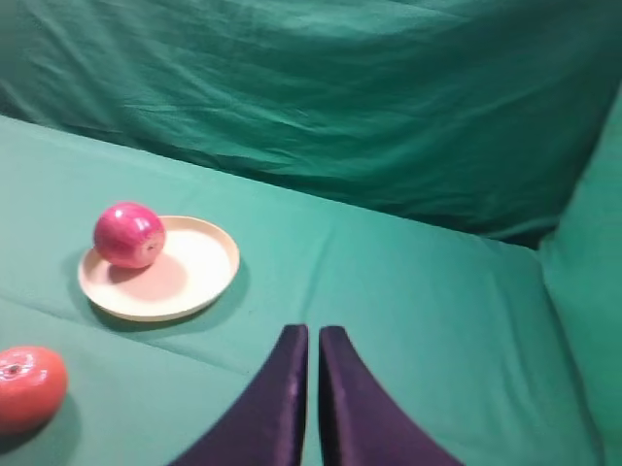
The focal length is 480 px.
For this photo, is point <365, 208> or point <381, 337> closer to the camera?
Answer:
point <381, 337>
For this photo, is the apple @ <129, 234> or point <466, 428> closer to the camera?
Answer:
point <466, 428>
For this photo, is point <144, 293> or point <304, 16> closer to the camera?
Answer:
point <144, 293>
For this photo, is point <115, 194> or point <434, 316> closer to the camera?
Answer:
point <434, 316>
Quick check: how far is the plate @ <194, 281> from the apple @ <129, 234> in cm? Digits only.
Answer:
9.5
